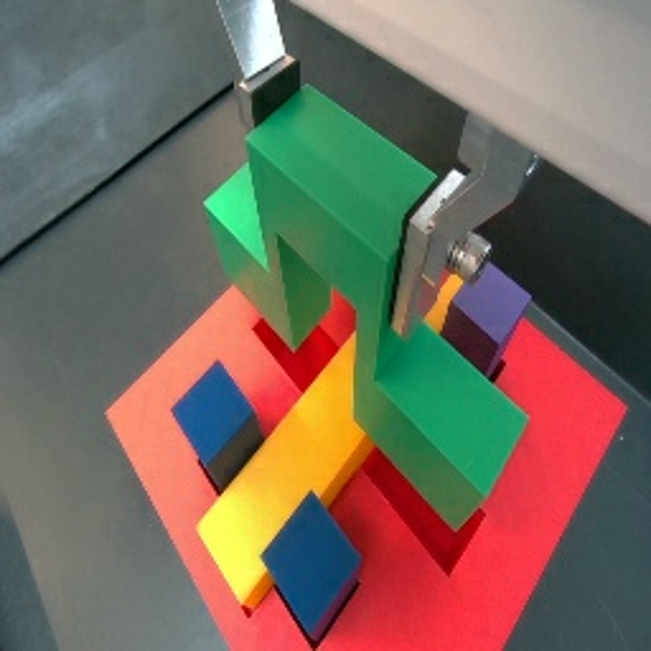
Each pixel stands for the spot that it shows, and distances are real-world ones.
How far apart, point to point, are the spot at pixel (197, 438) and the spot at pixel (113, 451)? ~15.6 cm
Check whether the distance from the camera to the spot at pixel (64, 382) is below 60 cm. (yes/no) yes
Depth reading at the spot at pixel (197, 438)? ~18.6 cm
Say how far the spot at pixel (461, 311) is from the spot at pixel (64, 382). ~31.3 cm
Depth of the spot at pixel (113, 451) from the viewer? ~30.1 cm
depth from camera for the spot at pixel (461, 311) ~20.6 cm
How far is the spot at pixel (372, 601) from me, looking through this camera? ~20.3 cm
Next, the distance between the spot at pixel (19, 347) and the spot at pixel (397, 85). ~37.2 cm
